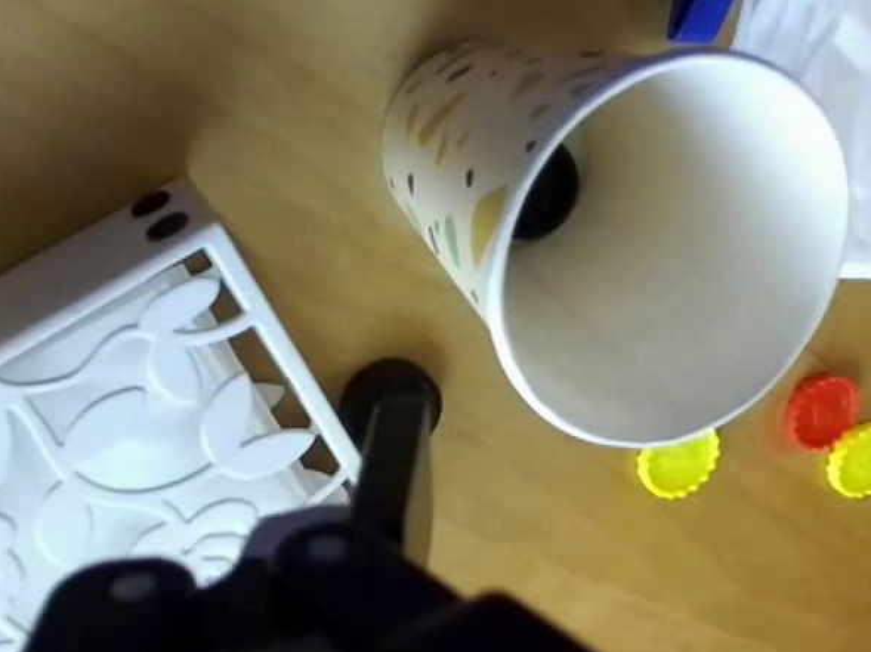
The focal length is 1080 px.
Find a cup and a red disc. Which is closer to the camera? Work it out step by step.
Cup: at (617, 185), depth: about 30.9 cm
Red disc: at (821, 407), depth: about 42.4 cm
Compare the depths: 30.9 < 42.4
Closer to the camera: cup
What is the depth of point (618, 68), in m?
0.22
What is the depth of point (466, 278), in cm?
23.4
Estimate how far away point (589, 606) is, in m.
0.42
